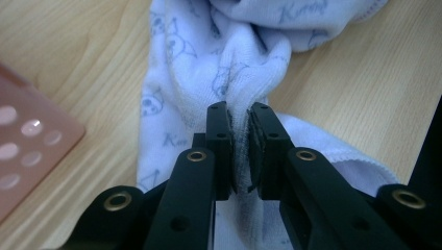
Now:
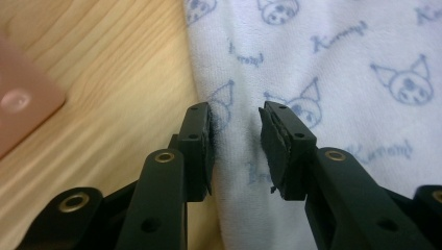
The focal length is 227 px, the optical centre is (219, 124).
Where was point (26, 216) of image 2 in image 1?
[63, 221]
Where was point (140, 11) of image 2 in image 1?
[135, 57]
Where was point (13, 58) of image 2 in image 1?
[51, 109]
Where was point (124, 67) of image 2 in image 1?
[127, 102]
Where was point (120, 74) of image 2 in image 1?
[124, 108]
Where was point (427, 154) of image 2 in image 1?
[367, 147]
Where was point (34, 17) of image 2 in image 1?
[56, 70]
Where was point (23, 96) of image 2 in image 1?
[57, 133]
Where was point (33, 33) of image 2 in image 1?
[56, 83]
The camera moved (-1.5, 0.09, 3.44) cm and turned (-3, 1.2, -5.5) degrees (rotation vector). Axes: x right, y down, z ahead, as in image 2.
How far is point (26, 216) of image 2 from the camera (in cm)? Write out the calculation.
Same point in image 1: (63, 221)
Lens distortion: small
Corrected for the turn = (63, 221) rotated by (3, -1.2, 5.5) degrees = (51, 193)
Shift in x = 51 - 26 = 25 px
Pixels from centre = 51 - 219 = -168 px
Depth = (focal length · move right - pixels from centre · move ahead) / shift = (227 · (-1.5) - (-168) · 3.44) / 25 = (-340.5 - (-577.92)) / 25 = 237.42 / 25 = 9.5 cm
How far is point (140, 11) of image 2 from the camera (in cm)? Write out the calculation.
Same point in image 1: (135, 57)
Lens distortion: small
Corrected for the turn = (135, 57) rotated by (3, -1.2, 5.5) degrees = (136, 35)
Shift in y = 35 - 11 = 24 px
Pixels from centre = 35 - 124 = -89 px
Depth = (focal length · move down - pixels from centre · move ahead) / shift = (227 · 0.09 - (-89) · 3.44) / 24 = (20.43 - (-306.16)) / 24 = 326.59 / 24 = 13.6 cm
